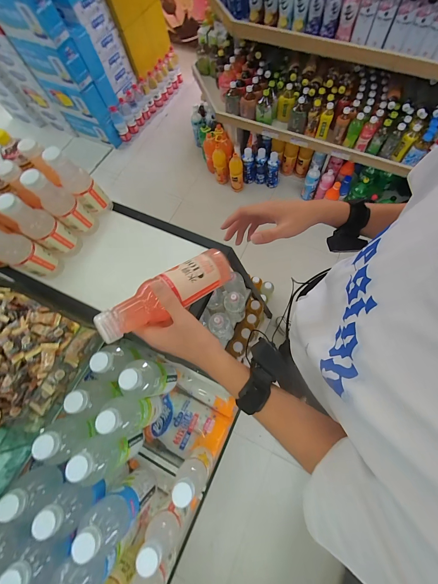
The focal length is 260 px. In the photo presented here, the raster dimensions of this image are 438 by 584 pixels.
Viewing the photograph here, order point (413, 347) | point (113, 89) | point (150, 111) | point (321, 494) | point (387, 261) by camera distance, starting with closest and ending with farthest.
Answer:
point (413, 347), point (387, 261), point (321, 494), point (113, 89), point (150, 111)

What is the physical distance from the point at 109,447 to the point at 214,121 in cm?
186.0

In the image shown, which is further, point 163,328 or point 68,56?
point 68,56

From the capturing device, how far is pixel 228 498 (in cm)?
148.9

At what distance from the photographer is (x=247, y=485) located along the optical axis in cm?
152.1

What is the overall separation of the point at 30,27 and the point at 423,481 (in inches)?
102.30

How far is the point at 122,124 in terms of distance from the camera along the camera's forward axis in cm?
200.5

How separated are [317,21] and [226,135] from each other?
2.484 ft

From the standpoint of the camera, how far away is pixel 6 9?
151.0 cm

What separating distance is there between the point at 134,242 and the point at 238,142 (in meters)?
1.197

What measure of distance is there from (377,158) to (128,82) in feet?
6.376

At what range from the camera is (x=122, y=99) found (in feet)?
6.313

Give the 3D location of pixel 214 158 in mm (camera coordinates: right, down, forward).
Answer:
(-17, -890, 1592)

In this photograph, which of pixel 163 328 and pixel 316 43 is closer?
pixel 163 328

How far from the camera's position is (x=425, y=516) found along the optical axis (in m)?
0.159

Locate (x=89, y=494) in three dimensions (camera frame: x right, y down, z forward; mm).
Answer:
(-237, 372, 570)

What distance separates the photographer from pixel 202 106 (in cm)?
181.7

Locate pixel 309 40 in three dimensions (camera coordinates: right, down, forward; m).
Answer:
(0.402, -1.107, 0.960)

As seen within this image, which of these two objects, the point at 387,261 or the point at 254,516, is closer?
the point at 387,261

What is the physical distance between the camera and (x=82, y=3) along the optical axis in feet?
5.044

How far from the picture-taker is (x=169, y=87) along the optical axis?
2.099 m

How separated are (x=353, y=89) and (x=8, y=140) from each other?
4.894 ft

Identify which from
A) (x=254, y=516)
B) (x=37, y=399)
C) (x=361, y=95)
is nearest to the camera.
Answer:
(x=37, y=399)
